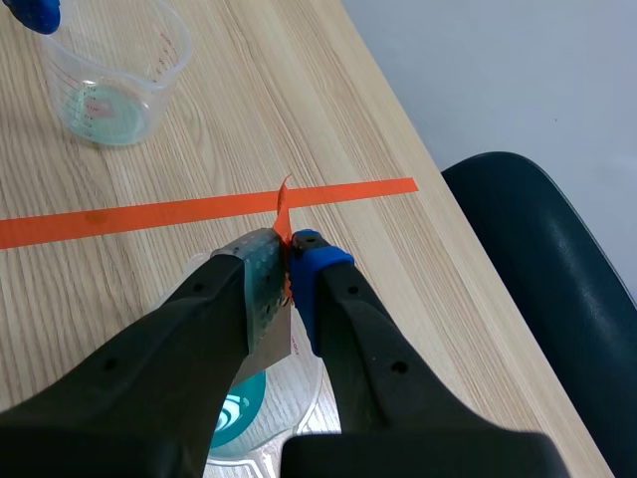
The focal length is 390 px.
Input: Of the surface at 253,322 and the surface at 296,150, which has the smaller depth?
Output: The surface at 253,322
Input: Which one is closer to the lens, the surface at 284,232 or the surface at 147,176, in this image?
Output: The surface at 284,232
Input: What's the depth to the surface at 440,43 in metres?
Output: 0.868 m
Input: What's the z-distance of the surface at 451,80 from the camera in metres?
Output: 0.931 m
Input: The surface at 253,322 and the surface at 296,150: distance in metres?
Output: 0.308 m
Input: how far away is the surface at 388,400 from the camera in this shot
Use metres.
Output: 0.061 m
